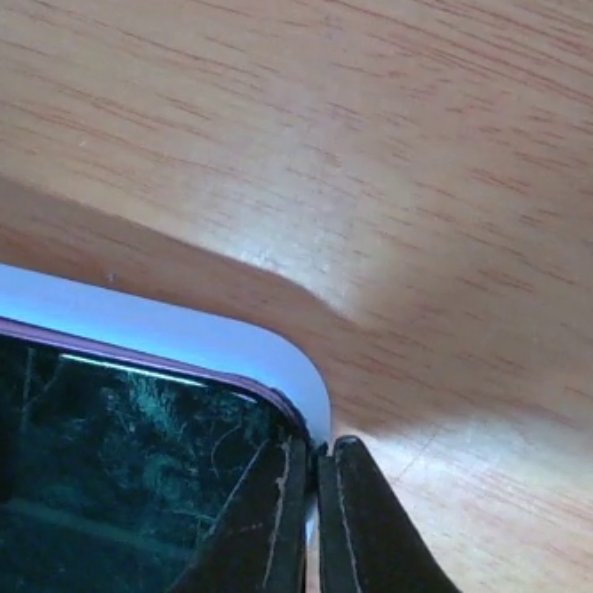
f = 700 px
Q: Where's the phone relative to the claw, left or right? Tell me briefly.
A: Left, that's it.
